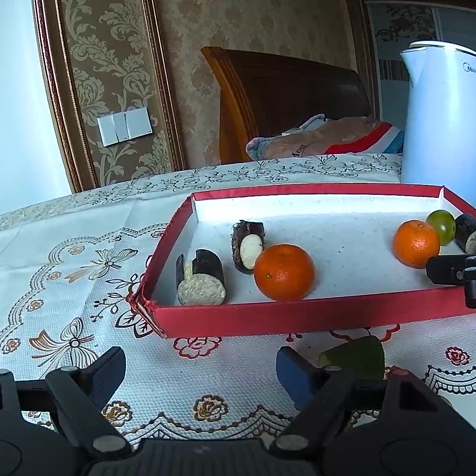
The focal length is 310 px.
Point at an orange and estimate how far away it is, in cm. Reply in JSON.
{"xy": [284, 271], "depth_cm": 20.1}
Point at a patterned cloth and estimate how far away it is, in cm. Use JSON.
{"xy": [27, 290], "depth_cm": 28.4}
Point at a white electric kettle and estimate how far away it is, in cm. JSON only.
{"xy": [450, 145], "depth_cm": 28.1}
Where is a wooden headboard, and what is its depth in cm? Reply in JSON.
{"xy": [270, 94], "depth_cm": 116.3}
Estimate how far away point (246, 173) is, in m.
0.506
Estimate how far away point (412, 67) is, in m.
0.271
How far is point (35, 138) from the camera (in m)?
0.691
